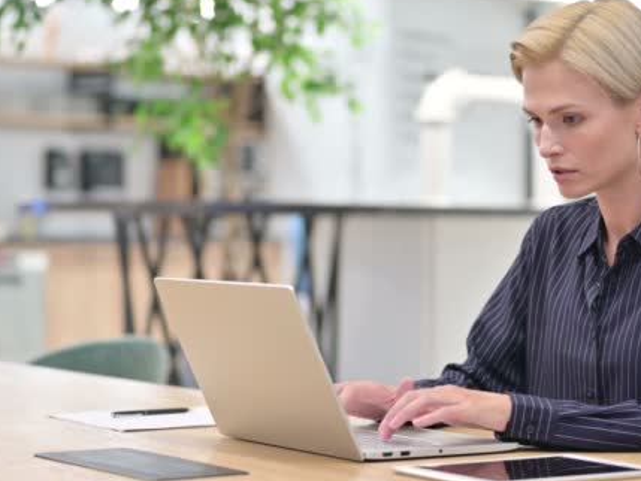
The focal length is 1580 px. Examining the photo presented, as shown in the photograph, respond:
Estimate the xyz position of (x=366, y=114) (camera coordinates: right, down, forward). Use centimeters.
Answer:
(27, -73, 908)

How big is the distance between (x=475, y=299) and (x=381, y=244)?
0.40m

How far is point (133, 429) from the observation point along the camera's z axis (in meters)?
2.08

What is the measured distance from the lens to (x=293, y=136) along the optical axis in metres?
9.88

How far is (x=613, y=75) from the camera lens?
1930 mm

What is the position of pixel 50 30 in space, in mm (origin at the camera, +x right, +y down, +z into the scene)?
(-1566, -1216, 9192)

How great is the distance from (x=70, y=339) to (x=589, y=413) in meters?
7.43

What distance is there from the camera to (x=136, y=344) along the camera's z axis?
10.4 ft

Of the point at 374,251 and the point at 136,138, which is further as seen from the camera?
the point at 136,138

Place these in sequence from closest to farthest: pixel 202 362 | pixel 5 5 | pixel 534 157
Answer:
pixel 202 362, pixel 5 5, pixel 534 157

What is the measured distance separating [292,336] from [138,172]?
818 centimetres

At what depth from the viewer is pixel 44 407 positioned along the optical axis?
2.36 metres

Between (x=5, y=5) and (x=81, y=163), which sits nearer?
(x=5, y=5)

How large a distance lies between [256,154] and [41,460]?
8.26 meters

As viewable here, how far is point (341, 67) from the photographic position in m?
9.28

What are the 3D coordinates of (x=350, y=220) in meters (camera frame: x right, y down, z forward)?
(0.11, -0.08, 5.98)

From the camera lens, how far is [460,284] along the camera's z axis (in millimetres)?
5749

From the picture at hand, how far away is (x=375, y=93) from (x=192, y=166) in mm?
1365

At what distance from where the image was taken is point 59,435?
6.69 ft

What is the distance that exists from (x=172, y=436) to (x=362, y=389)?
25 cm

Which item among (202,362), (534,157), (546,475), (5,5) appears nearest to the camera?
(546,475)

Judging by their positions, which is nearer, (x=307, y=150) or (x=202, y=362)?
(x=202, y=362)

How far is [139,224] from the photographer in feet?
19.0
